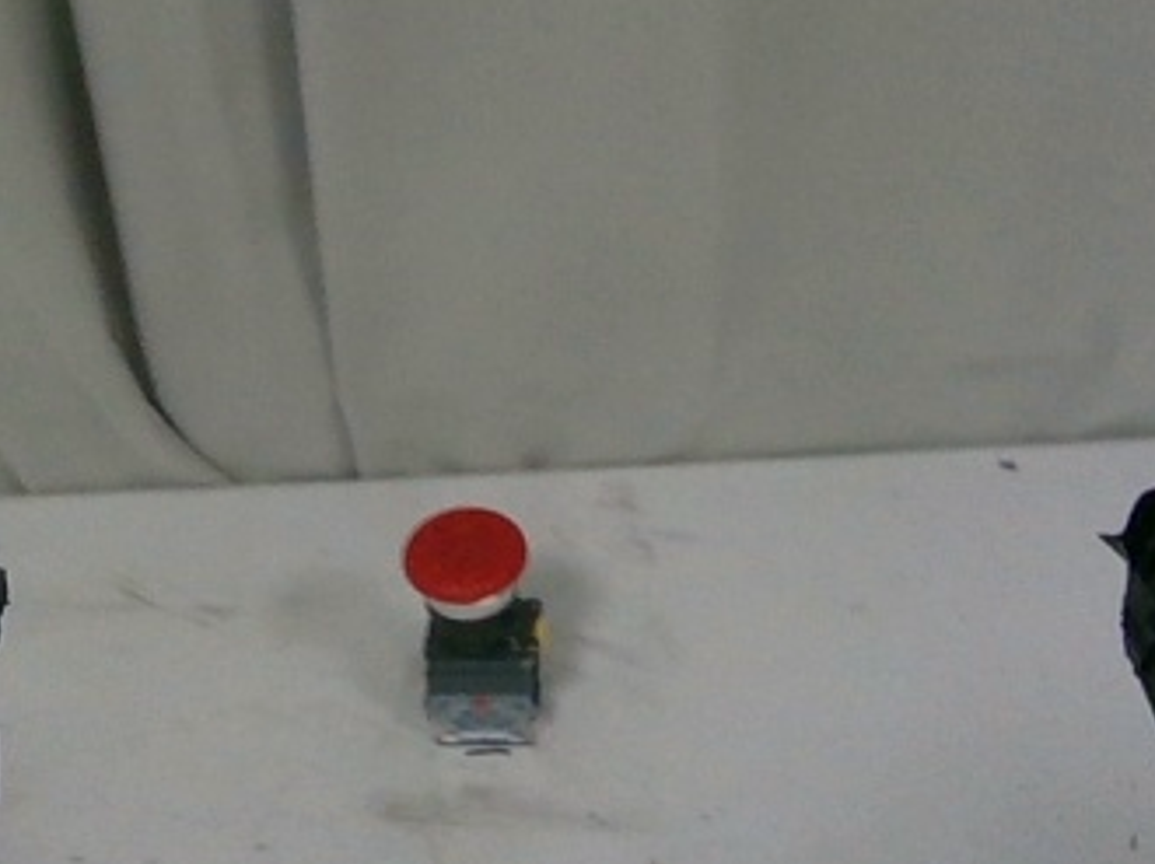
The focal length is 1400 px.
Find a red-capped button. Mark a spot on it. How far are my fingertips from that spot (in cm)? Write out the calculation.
Where the fingertips would meet: at (497, 574), depth ~ 10.0 cm
Red-capped button: at (467, 550), depth ~ 41.8 cm
Forward = object depth - fingertip depth = 41.8 - 10.0 = 31.8 cm
Right of the fingertips ~ 1.6 cm
Down from the fingertips ~ 6.4 cm
Straight-line distance = sqrt(forward**2 + right**2 + down**2) = sqrt(31.8**2 + 1.6**2 + 6.4**2) = 32.5 cm
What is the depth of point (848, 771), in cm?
42.1
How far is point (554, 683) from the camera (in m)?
0.464
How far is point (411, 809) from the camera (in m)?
0.431
